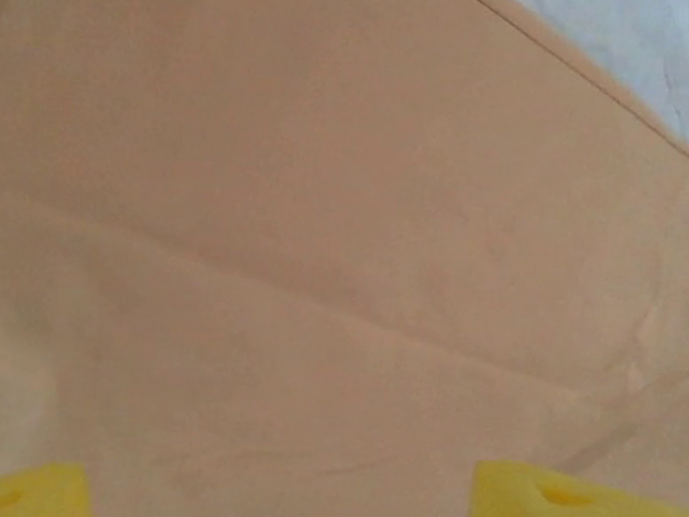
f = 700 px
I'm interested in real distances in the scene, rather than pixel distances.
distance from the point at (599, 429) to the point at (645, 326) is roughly 1.8 inches
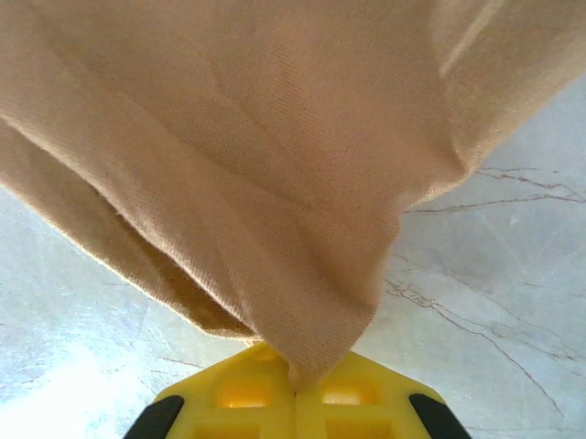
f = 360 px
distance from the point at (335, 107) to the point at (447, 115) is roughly 0.8 inches
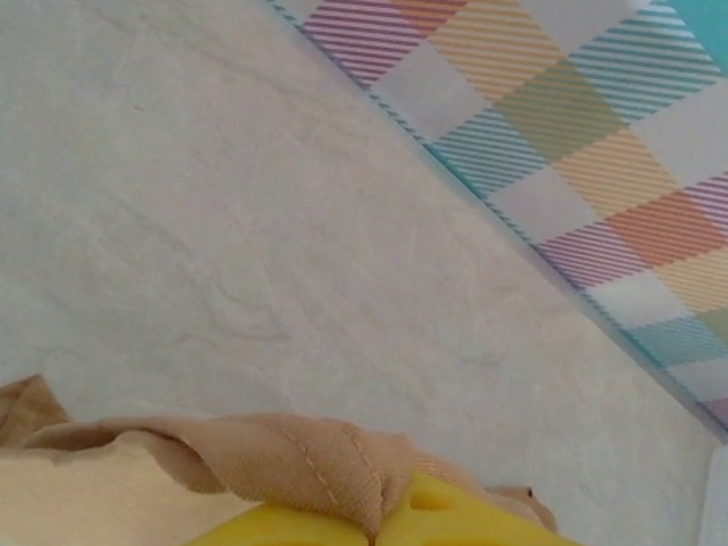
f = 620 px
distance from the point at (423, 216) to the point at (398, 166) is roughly 2.1 inches
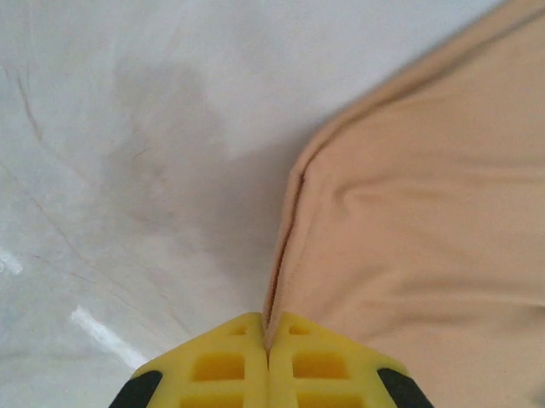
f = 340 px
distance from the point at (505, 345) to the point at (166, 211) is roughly 9.1 inches
